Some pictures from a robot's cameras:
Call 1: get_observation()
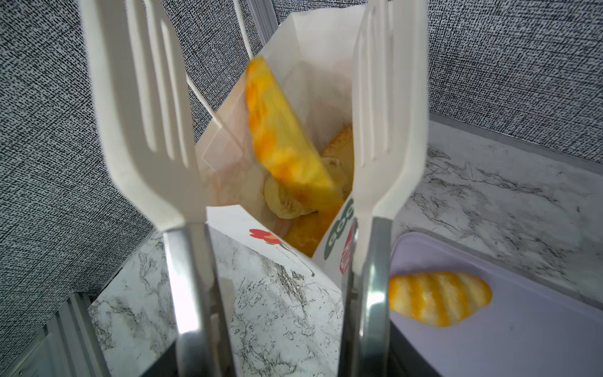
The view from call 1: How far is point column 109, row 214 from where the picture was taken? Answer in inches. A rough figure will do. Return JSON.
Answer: {"result_in": 18}
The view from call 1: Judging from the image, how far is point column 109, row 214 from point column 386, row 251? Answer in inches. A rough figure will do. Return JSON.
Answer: {"result_in": 23}
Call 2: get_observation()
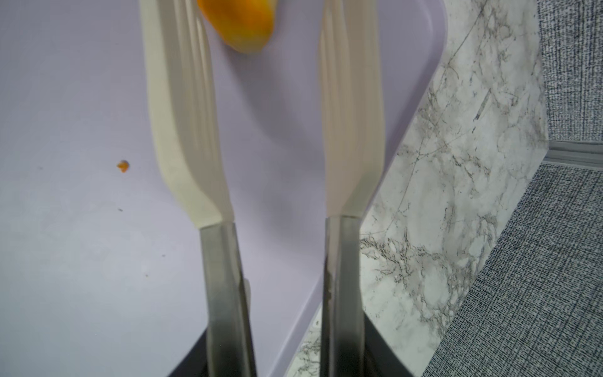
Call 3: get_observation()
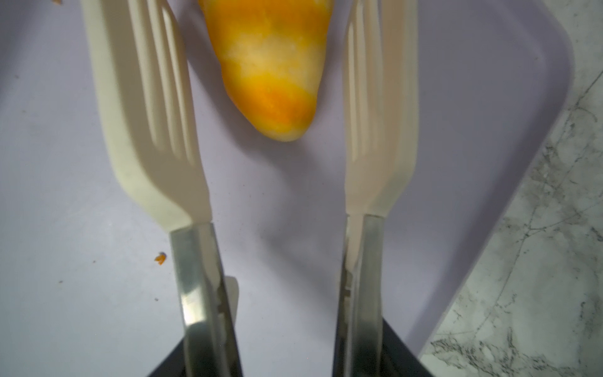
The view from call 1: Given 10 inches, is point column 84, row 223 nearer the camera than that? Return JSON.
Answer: {"result": false}
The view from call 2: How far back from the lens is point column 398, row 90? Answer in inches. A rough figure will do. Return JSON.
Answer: {"result_in": 8}
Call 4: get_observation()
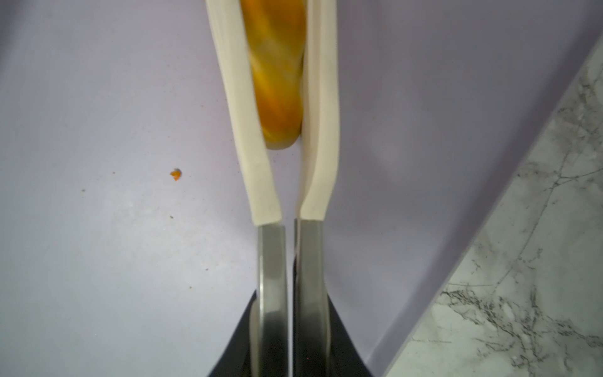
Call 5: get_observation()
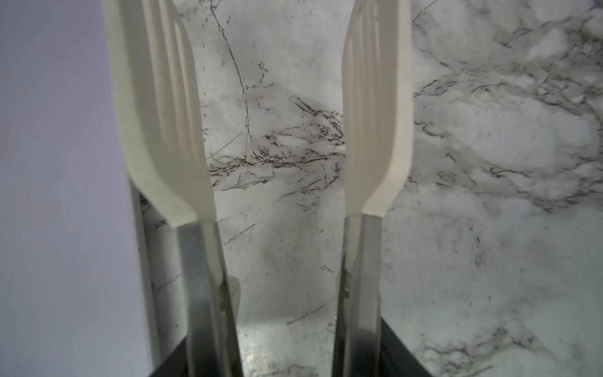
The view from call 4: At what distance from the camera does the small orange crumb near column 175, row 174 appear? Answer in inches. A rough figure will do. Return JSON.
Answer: {"result_in": 4}
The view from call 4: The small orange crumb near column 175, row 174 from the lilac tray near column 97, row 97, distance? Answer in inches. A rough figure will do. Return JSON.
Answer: {"result_in": 2}
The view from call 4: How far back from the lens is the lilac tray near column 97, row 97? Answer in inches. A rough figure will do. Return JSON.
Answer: {"result_in": 4}
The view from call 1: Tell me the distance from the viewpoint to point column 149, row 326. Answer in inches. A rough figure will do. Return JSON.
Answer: {"result_in": 15}
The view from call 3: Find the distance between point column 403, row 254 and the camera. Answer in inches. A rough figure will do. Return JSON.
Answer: {"result_in": 6}
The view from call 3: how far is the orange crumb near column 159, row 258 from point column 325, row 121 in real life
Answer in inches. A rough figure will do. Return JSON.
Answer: {"result_in": 4}
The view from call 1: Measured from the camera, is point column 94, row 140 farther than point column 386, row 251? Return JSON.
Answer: {"result": true}
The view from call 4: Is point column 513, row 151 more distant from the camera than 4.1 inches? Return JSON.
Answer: {"result": true}
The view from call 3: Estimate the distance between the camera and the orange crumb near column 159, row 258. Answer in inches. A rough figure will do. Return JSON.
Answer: {"result_in": 4}
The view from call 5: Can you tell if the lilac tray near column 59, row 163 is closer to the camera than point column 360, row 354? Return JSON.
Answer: {"result": false}
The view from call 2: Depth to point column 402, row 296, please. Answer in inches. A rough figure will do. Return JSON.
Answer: {"result_in": 11}
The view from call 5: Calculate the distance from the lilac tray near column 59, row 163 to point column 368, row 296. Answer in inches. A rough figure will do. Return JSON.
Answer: {"result_in": 7}
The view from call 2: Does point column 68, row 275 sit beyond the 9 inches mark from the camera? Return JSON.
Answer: {"result": false}
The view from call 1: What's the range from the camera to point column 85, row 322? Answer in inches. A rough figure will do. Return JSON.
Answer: {"result_in": 17}
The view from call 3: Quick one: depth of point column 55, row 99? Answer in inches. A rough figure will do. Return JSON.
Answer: {"result_in": 4}
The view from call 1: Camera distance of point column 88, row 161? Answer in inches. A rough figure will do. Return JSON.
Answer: {"result_in": 16}
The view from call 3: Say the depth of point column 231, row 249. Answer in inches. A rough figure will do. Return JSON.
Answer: {"result_in": 5}
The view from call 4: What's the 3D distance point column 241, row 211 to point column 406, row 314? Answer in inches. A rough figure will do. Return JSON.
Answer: {"result_in": 5}
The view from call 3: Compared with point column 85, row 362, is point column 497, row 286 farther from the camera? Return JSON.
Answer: {"result": true}
